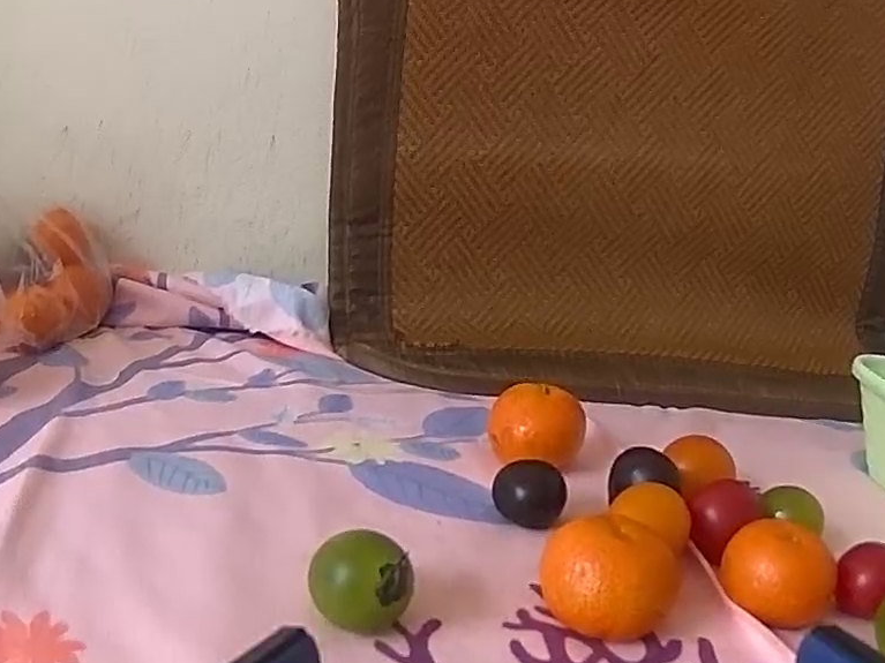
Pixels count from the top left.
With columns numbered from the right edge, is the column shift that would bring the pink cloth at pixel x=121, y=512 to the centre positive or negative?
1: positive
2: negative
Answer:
2: negative
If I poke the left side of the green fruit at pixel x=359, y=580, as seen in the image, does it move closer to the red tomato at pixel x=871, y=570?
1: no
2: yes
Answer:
2: yes
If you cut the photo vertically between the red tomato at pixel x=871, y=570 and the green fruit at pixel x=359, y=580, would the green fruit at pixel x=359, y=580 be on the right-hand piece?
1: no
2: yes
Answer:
1: no
